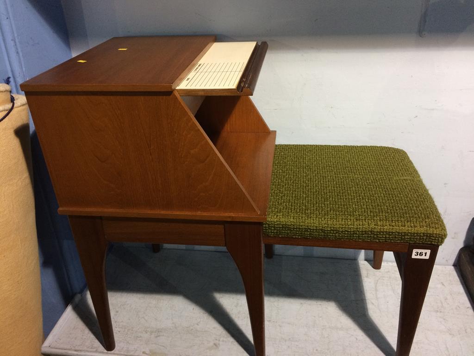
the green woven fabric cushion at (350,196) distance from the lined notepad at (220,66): 0.41 metres.
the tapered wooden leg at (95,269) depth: 1.56 metres.
